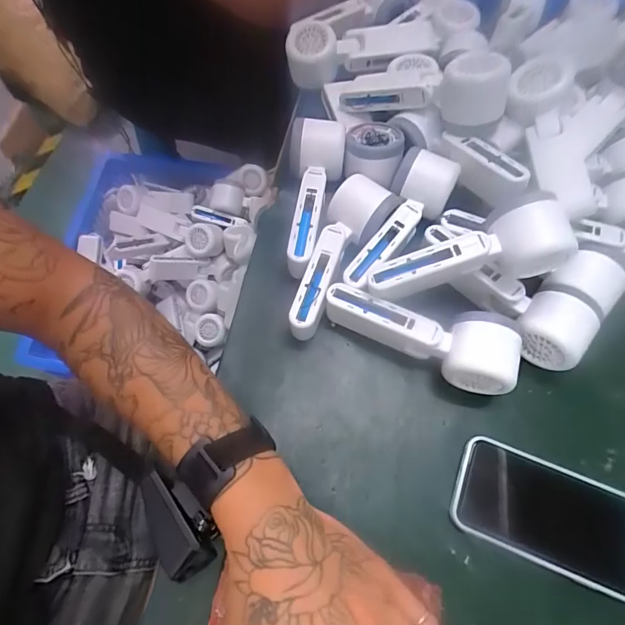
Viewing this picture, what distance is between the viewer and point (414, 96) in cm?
40.3

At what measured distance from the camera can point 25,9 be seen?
1316 millimetres

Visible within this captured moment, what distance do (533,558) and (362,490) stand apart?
0.435 feet

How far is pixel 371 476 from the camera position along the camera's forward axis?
34.0cm

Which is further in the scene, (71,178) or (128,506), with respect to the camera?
(71,178)

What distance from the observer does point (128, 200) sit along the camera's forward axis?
0.798 metres

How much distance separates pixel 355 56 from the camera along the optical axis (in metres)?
0.449

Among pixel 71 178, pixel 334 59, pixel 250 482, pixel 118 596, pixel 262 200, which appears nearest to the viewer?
pixel 250 482

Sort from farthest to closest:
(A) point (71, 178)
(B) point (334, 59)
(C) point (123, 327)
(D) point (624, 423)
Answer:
(A) point (71, 178), (B) point (334, 59), (D) point (624, 423), (C) point (123, 327)

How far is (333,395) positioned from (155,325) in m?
0.159

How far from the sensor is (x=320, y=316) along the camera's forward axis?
14.96 inches

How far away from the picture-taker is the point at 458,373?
0.341 meters

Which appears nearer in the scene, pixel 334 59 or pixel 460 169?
pixel 460 169

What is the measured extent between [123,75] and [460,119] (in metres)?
0.668

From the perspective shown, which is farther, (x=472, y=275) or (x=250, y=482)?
(x=472, y=275)

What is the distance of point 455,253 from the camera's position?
1.116ft

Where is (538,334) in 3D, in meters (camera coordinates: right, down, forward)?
(0.186, 0.018, 0.344)

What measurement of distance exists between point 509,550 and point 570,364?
0.503 ft

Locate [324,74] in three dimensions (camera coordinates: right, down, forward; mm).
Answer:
(13, -272, 479)

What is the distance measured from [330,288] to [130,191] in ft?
1.965

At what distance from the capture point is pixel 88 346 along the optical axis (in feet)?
1.016

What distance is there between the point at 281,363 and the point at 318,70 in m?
0.341

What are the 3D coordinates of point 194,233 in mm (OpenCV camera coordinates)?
(-201, -134, 712)
